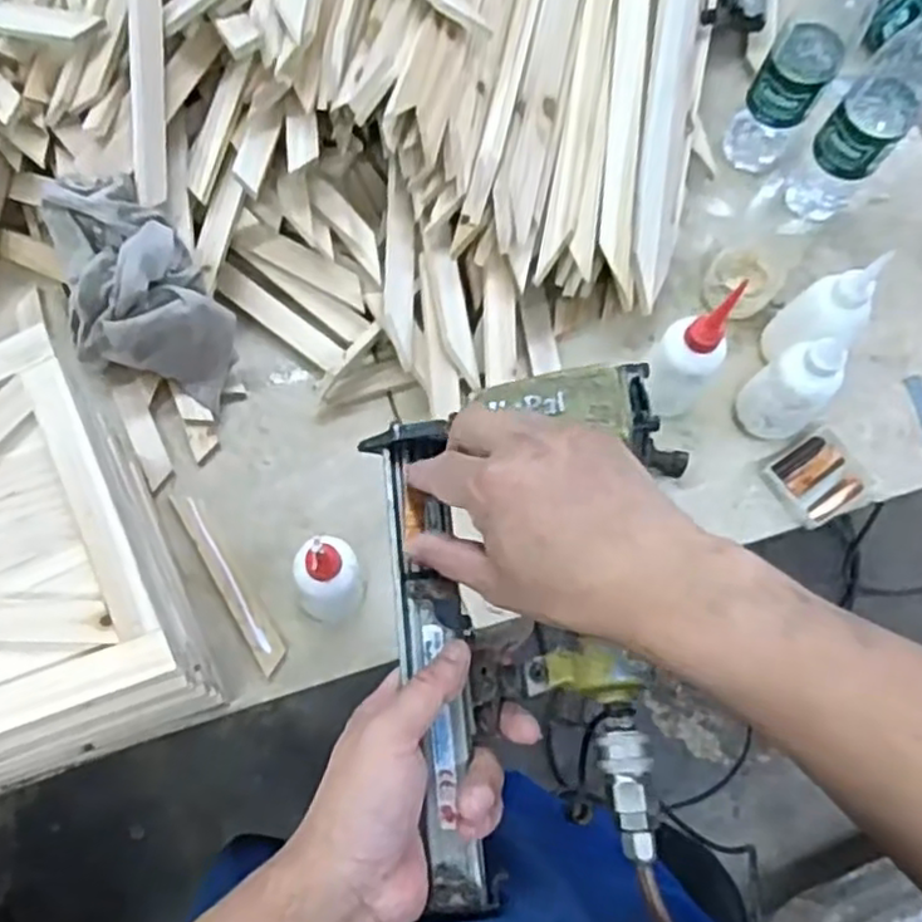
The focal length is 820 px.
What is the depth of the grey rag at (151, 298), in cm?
74.2
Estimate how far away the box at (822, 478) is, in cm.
74.8
